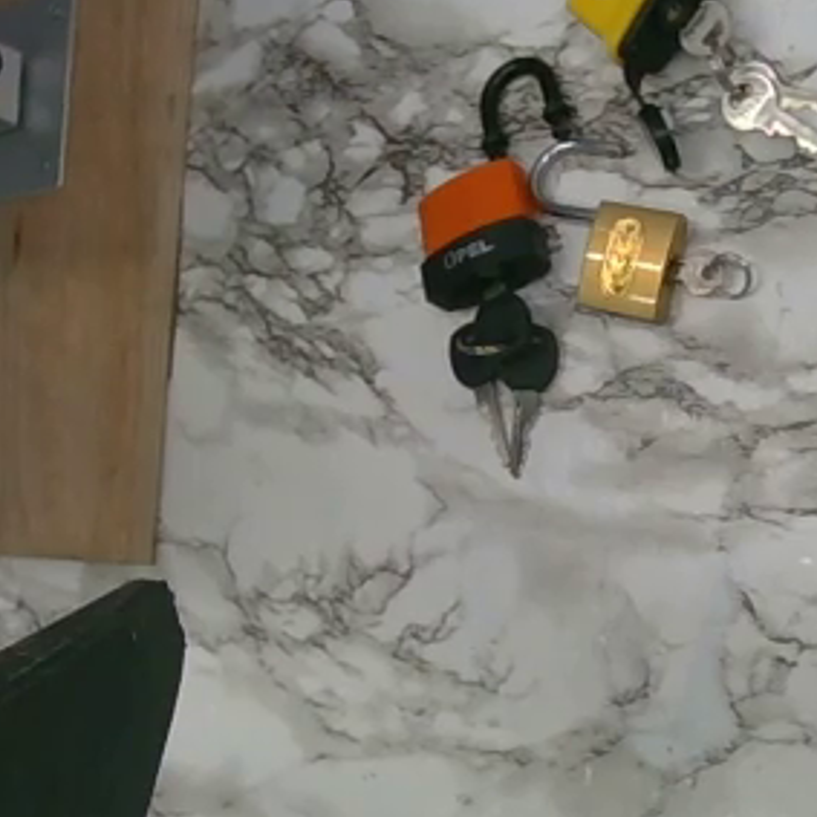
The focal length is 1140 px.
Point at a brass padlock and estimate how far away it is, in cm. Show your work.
Position in the image: (636, 261)
Opposite edges: (582, 303), (656, 207)
Size in the image = √((656 − 582)² + (303 − 207)²) = 121 px
Actual size ≈ 4.1 cm
Depth = focal length × actual size ÷ size in the image = 1140 × 4.1 ÷ 121 = 38.6 cm
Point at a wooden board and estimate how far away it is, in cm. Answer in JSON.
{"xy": [12, 362], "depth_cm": 52.9}
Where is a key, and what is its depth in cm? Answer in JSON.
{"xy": [532, 365], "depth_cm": 40.0}
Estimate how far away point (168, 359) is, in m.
0.50
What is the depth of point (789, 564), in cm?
35.7
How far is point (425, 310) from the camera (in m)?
0.43
